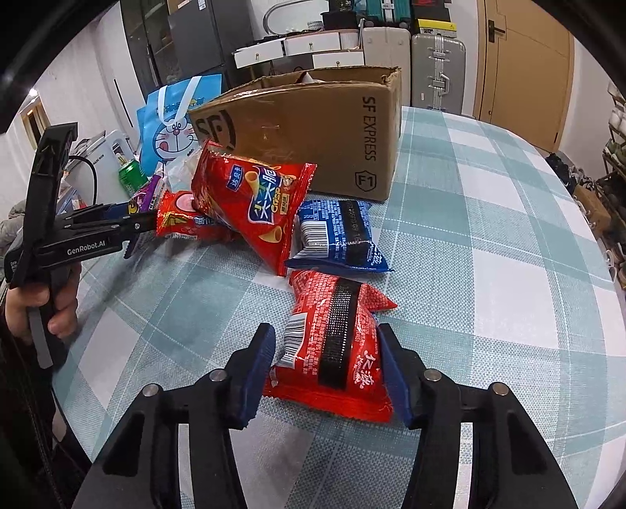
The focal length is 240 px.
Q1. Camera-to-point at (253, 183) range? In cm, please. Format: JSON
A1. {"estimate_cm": 15.0}

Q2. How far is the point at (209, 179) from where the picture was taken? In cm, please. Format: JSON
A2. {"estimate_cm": 13.9}

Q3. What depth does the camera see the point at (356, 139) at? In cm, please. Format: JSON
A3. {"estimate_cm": 17.7}

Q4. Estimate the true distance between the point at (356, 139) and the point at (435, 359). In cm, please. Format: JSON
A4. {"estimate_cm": 17.5}

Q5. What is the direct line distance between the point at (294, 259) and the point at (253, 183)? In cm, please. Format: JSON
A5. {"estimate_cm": 6.0}

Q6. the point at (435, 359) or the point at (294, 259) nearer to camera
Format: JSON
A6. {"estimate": "point at (435, 359)"}

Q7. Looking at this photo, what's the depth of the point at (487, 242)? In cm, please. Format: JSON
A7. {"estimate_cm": 18.0}

